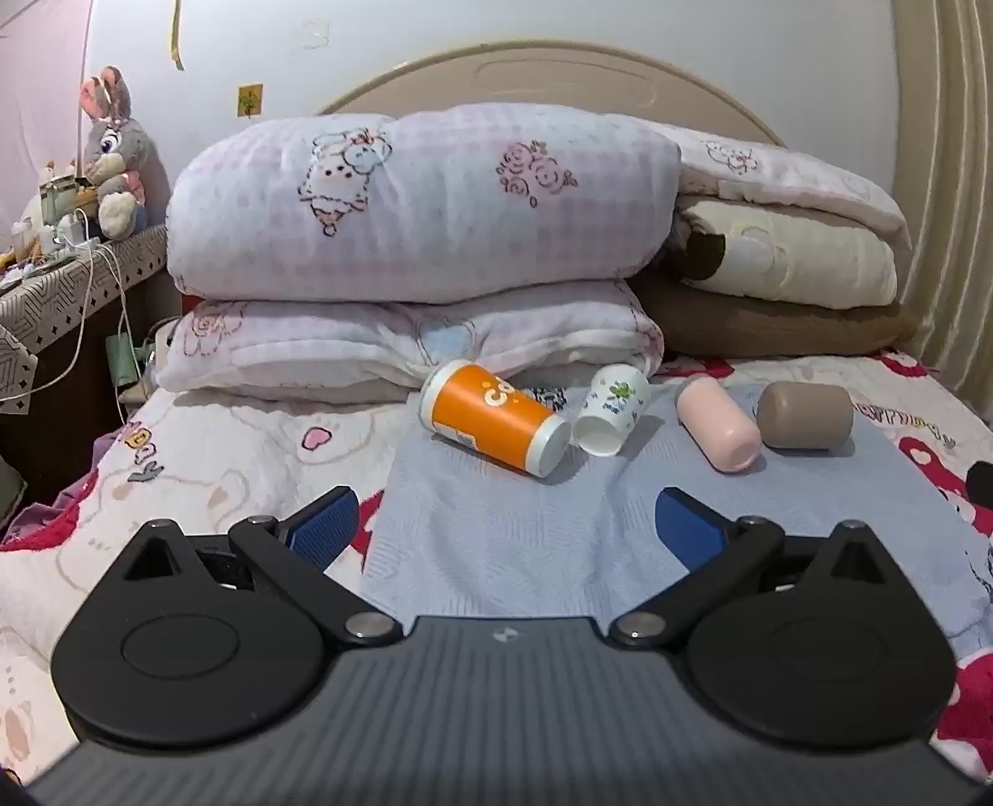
To be horizontally centred in the photo, the pink cup at column 717, row 425 would need to move left.
The small white floral cup at column 612, row 410 sits, compared with the taupe cup at column 804, row 414, to the left in the photo.
Toward the orange paper cup at column 491, row 419, the small white floral cup at column 612, row 410 needs a camera-frame move of 11.5 cm left, 0.7 cm down and 1.2 cm back.
